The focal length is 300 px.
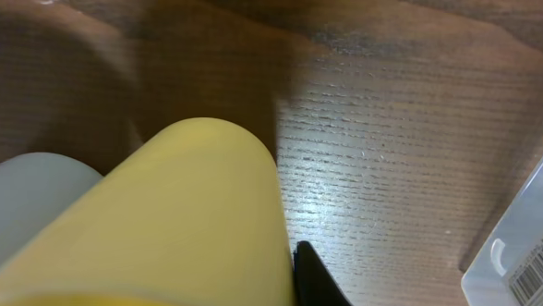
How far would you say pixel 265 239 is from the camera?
0.082 metres

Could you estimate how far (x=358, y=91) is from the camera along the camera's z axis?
112 millimetres

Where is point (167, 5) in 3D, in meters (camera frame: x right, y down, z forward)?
(-0.035, -0.049, 0.100)

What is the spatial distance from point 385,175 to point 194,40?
0.314 feet

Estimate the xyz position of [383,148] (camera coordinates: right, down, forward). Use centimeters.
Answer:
(4.7, -0.2, 12.4)

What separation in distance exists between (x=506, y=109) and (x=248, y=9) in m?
0.103

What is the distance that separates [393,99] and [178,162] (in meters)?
0.081

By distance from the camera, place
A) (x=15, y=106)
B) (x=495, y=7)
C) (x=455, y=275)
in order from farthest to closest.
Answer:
(x=455, y=275) > (x=15, y=106) > (x=495, y=7)

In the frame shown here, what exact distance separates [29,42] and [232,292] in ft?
0.379

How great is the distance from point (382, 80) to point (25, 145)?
6.04 inches

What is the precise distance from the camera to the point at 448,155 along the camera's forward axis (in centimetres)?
12.4

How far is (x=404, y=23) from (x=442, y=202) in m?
0.086

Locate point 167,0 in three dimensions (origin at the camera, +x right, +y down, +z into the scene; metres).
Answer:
(-0.034, -0.050, 0.099)

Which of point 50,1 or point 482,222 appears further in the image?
point 482,222

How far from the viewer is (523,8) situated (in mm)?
93

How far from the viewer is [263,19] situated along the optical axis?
3.95 inches

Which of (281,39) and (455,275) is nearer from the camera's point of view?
(281,39)

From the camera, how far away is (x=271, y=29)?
0.102 metres

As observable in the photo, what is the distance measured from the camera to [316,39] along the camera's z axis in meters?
0.103

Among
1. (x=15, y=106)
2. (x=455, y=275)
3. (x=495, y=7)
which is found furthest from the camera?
(x=455, y=275)

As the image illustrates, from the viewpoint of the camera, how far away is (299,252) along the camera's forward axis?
0.083m

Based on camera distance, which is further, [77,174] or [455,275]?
[455,275]

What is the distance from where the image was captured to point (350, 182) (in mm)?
135
